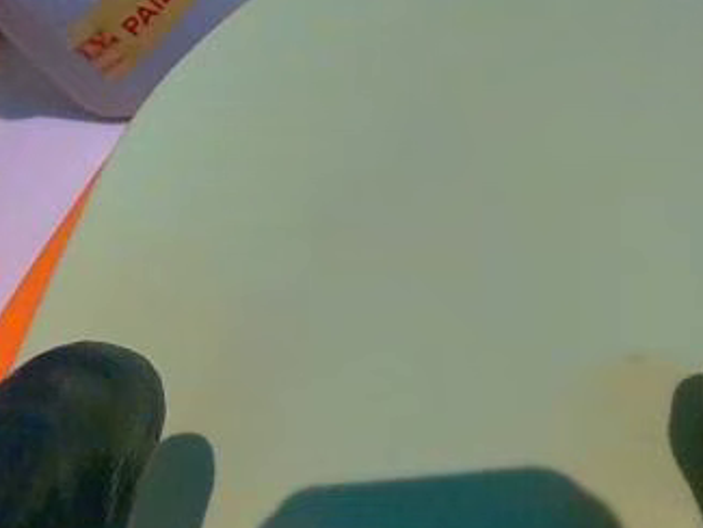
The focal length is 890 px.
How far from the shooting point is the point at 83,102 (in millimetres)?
244

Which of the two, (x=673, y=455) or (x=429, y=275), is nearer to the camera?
(x=673, y=455)

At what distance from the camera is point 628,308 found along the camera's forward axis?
0.374ft

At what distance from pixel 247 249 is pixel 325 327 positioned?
0.080 ft

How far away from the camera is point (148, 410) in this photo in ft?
0.32

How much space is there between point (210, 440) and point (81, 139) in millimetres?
153

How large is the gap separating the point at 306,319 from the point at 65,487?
0.204 ft

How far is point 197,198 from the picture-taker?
0.534ft

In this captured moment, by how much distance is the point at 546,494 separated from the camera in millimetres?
105

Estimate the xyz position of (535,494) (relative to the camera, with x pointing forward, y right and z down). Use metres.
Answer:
(0.105, 0.022, 0.028)

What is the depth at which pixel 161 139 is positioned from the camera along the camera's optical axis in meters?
0.18

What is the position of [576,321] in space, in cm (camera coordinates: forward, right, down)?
(11.6, 3.0, 0.8)

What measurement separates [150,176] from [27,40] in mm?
74

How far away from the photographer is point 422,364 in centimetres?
12.1

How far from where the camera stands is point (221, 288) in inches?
5.70

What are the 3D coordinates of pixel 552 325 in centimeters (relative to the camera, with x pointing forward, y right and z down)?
(11.7, 2.7, 0.8)

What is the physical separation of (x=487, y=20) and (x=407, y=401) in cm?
7.2

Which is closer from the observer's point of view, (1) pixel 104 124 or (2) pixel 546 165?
(2) pixel 546 165

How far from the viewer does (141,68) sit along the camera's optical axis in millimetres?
221

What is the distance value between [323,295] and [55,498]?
2.64 inches

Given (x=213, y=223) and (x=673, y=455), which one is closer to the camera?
(x=673, y=455)

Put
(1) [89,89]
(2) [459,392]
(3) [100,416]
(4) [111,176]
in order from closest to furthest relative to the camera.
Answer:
(3) [100,416] → (2) [459,392] → (4) [111,176] → (1) [89,89]

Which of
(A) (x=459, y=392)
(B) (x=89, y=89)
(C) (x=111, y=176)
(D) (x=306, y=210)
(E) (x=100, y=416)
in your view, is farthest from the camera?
(B) (x=89, y=89)
